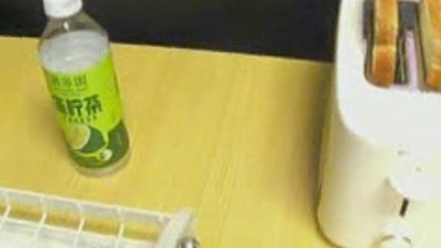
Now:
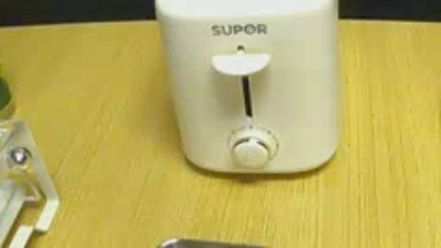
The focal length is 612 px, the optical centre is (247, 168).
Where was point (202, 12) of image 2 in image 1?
[384, 130]
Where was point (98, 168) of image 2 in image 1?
[232, 235]
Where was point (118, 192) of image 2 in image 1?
out of view
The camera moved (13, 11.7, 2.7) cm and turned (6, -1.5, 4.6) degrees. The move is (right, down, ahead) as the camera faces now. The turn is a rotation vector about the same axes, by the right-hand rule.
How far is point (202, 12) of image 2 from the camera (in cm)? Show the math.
In image 1: (384, 130)
Lens distortion: too large to triangulate
Depth by eye ≈ 36.7 cm
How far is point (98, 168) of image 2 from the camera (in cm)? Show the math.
In image 1: (232, 235)
Lens distortion: too large to triangulate
Depth by eye ≈ 48.4 cm
